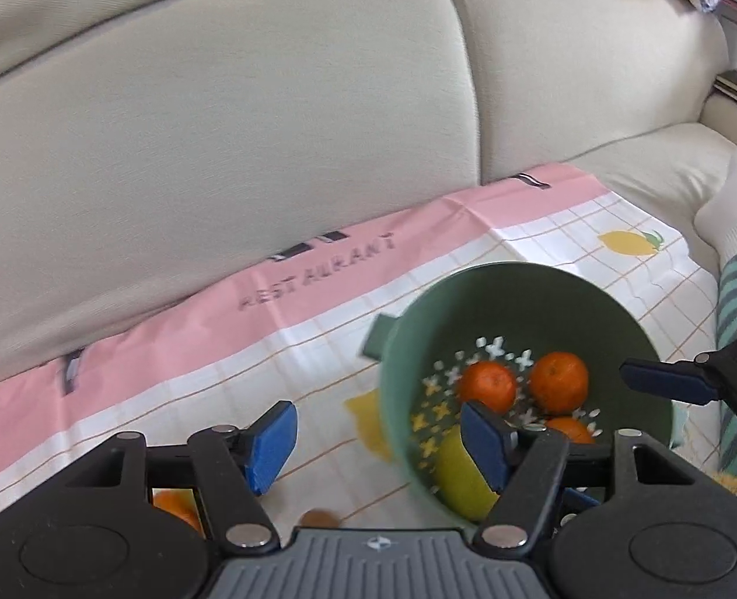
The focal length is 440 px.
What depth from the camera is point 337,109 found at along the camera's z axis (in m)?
0.422

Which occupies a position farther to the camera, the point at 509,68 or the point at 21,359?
the point at 509,68

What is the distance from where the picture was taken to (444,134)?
19.17 inches

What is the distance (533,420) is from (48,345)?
47.5 cm

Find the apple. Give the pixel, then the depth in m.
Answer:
[458,476], 0.241 m

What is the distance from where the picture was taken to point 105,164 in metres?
0.341

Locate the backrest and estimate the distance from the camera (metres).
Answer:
[201,138], 0.374 metres

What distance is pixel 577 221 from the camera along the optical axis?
18.18 inches

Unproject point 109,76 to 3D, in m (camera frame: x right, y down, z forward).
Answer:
(-0.242, -0.209, 0.314)

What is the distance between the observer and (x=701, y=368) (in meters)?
0.151

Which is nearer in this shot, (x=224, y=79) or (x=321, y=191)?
(x=224, y=79)

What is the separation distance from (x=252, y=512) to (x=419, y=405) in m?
0.259

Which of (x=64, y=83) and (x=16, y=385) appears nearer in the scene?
(x=64, y=83)

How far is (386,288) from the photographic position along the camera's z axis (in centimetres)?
39.9

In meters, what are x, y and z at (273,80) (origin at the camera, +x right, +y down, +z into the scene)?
(-0.094, -0.215, 0.383)

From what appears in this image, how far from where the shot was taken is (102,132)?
329 millimetres

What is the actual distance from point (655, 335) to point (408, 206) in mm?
312

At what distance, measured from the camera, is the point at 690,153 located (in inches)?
23.20

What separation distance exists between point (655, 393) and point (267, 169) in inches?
15.06

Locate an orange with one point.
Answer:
(175, 508)
